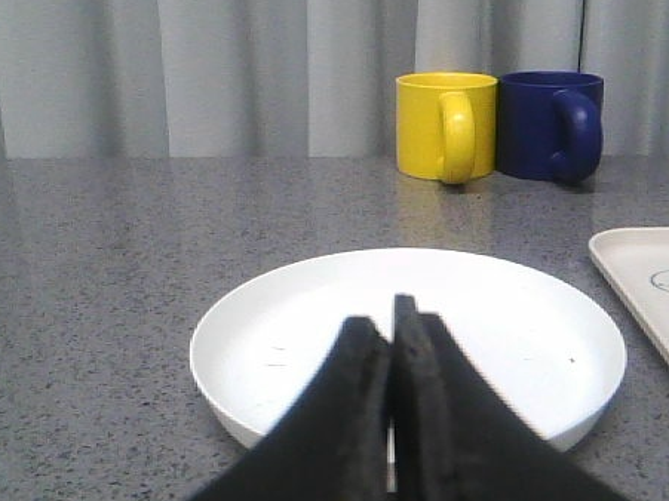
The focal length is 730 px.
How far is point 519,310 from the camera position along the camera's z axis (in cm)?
36.6

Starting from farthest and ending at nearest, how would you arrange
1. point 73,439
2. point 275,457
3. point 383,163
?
point 383,163 > point 73,439 > point 275,457

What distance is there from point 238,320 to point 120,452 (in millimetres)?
90

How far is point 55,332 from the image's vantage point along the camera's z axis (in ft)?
1.242

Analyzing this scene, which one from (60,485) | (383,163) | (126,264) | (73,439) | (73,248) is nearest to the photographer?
(60,485)

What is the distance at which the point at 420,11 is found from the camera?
2.112 feet

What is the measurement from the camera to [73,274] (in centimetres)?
44.7

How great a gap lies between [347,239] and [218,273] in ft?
0.305

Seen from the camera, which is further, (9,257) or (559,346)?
(9,257)

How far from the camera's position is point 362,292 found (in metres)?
0.399

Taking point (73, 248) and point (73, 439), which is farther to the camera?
point (73, 248)

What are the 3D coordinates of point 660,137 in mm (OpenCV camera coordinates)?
(312, -108, 673)

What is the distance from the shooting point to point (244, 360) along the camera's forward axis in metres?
0.338

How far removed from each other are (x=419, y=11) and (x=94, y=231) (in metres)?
0.340

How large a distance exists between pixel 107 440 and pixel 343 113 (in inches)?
17.80

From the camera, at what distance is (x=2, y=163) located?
71.0cm

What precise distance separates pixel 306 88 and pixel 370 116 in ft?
0.218

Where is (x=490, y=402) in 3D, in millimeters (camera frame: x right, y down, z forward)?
(19, 19, 90)

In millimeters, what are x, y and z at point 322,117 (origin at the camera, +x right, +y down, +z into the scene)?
(-11, -126, 687)

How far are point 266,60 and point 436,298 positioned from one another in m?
0.388

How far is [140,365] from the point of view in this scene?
0.347 meters

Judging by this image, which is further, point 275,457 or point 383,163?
point 383,163

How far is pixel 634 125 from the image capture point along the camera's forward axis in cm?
66.9
